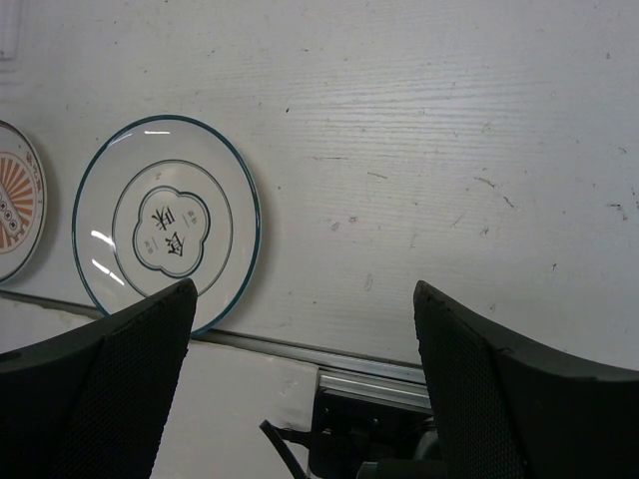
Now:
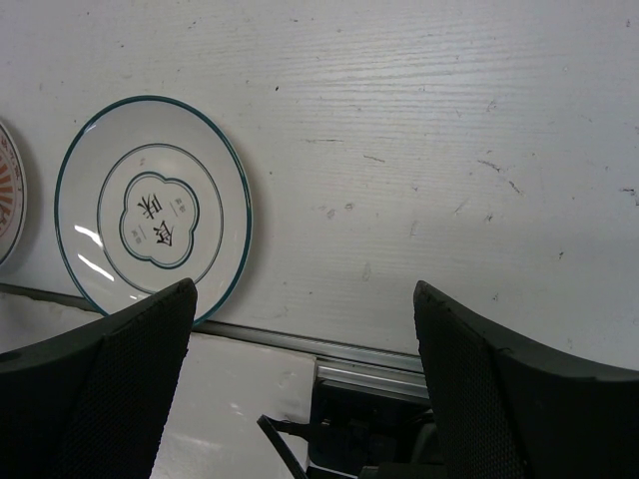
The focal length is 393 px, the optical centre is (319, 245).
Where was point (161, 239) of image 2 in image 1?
[172, 250]
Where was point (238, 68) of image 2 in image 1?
[251, 92]
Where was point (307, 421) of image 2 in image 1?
[308, 429]
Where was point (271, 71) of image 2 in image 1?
[282, 94]
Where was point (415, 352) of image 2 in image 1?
[415, 361]
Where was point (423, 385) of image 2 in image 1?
[423, 393]
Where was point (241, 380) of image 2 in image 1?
[244, 389]
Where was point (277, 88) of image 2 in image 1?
[287, 110]
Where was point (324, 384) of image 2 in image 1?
[326, 393]
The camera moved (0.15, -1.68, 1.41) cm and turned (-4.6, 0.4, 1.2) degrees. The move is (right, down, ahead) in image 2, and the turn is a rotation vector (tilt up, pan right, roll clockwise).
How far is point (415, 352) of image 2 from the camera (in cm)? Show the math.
In image 1: (415, 361)
Lens distortion: small
Without the rotation = (415, 361) rotated by (4.6, -0.4, -1.2) degrees = (412, 325)
Shift in y = 325 - 352 = -27 px
Pixels from centre = 325 - 245 = 80 px
Depth = (focal length · move down - pixels from centre · move ahead) / shift = (393 · (-1.68) - 80 · 1.41) / (-27) = (-660.24 - 112.8) / (-27) = -773.04 / (-27) = 28.6 cm
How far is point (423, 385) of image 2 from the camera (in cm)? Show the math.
In image 1: (423, 393)
Lens distortion: small
Without the rotation = (423, 393) rotated by (4.6, -0.4, -1.2) degrees = (420, 356)
Shift in y = 356 - 385 = -29 px
Pixels from centre = 356 - 245 = 111 px
Depth = (focal length · move down - pixels from centre · move ahead) / shift = (393 · (-1.68) - 111 · 1.41) / (-29) = (-660.24 - 156.51) / (-29) = -816.75 / (-29) = 28.2 cm
